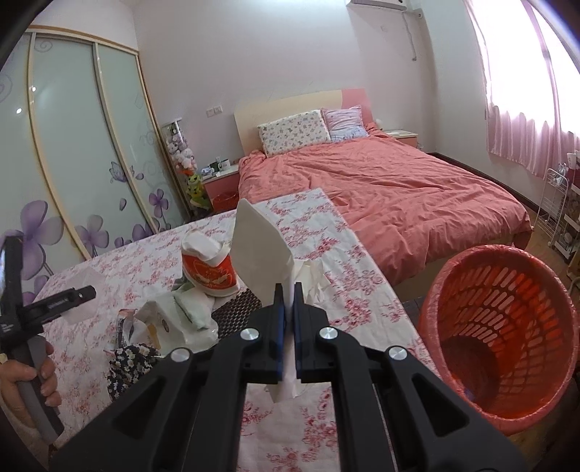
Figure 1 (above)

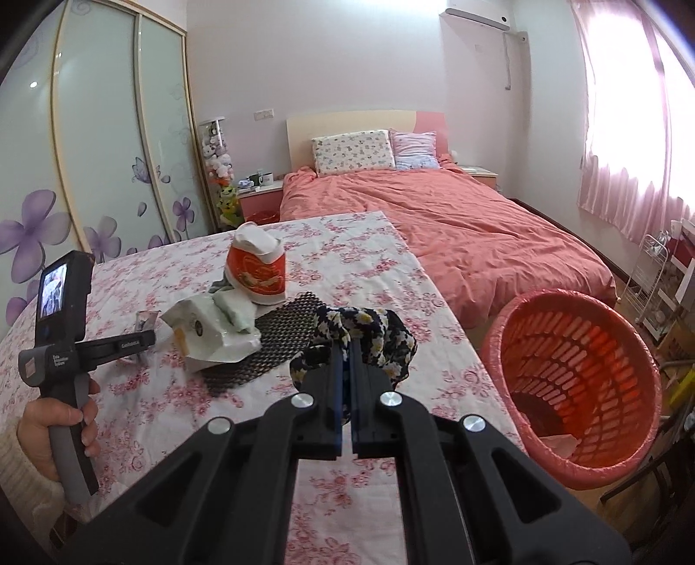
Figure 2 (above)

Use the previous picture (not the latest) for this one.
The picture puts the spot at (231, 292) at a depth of 0.29 m.
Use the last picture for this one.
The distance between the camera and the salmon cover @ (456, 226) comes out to 1.11 m.
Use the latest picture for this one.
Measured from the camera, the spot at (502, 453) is 0.05 m away.
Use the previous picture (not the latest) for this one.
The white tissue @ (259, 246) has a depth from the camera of 0.13 m.
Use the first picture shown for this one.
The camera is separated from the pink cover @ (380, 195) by 0.97 m.
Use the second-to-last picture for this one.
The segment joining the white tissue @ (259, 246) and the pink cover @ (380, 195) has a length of 0.97 m.
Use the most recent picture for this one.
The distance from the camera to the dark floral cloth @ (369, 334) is 0.13 m.
